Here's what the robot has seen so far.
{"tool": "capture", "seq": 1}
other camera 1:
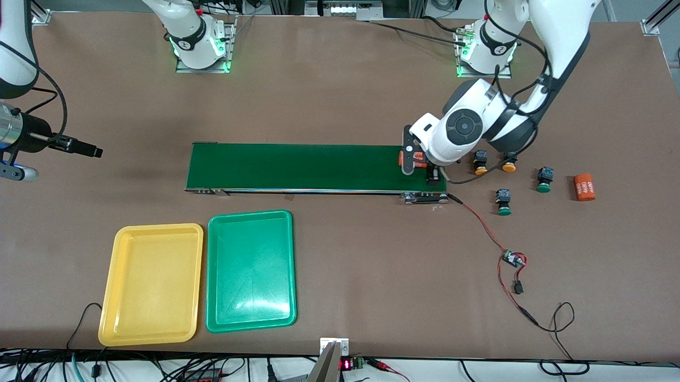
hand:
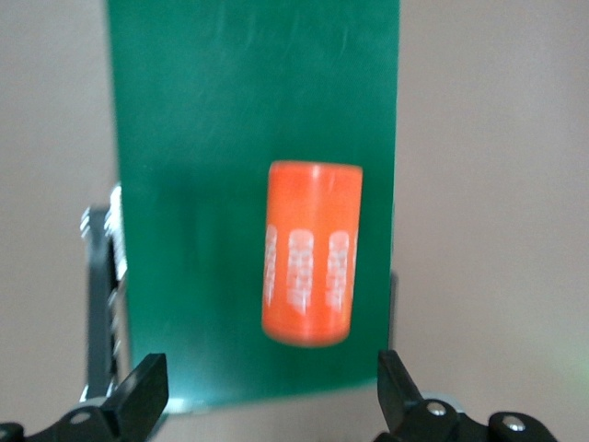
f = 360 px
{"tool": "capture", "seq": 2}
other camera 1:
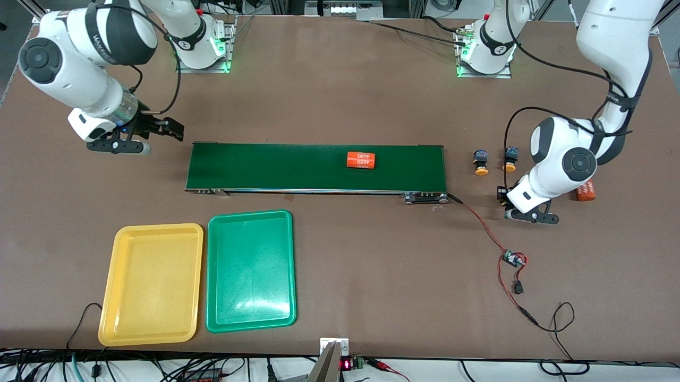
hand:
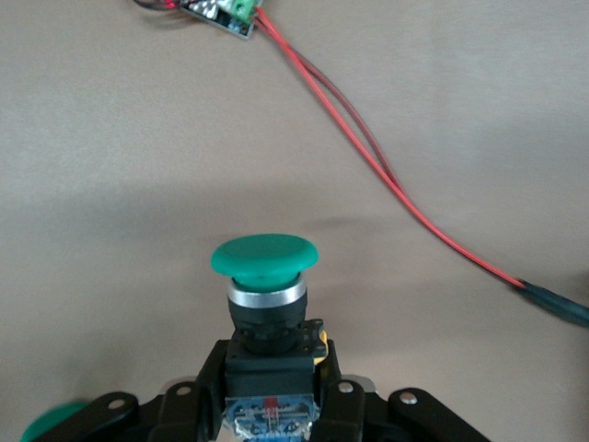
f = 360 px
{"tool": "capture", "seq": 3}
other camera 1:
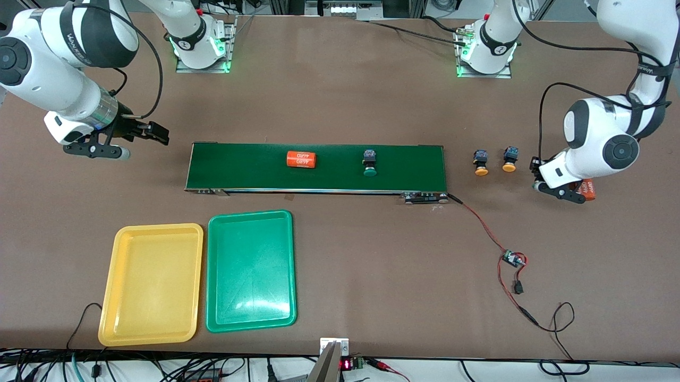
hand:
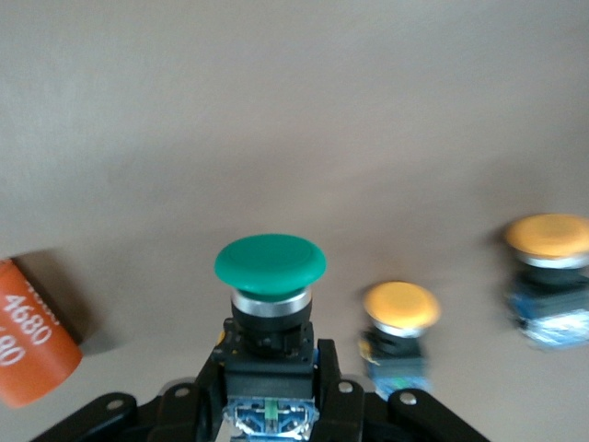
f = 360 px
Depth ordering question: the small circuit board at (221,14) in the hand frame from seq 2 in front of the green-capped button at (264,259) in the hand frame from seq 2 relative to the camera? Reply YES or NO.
NO
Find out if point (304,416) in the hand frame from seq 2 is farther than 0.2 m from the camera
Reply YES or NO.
NO
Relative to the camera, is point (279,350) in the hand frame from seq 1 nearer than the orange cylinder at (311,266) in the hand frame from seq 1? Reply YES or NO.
NO
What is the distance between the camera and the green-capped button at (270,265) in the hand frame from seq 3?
Estimated at 0.12 m.
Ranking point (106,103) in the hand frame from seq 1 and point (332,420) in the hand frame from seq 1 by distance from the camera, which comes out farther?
I'd go with point (332,420) in the hand frame from seq 1.
